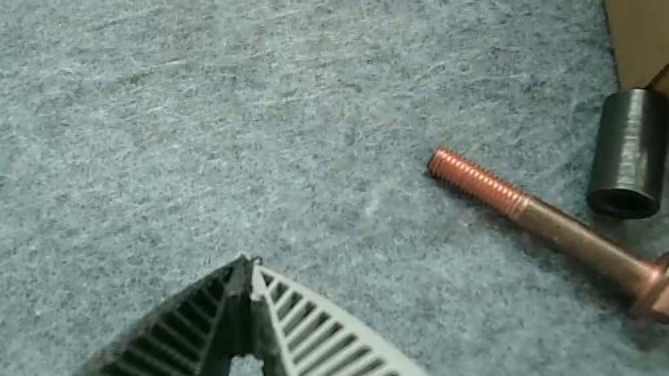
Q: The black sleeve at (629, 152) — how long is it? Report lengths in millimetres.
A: About 38 mm
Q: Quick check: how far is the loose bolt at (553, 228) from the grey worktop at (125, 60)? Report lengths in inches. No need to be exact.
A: About 6 in
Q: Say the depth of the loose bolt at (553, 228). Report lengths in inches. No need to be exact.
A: About 6 in
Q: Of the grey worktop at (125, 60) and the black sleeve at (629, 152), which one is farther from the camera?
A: The grey worktop
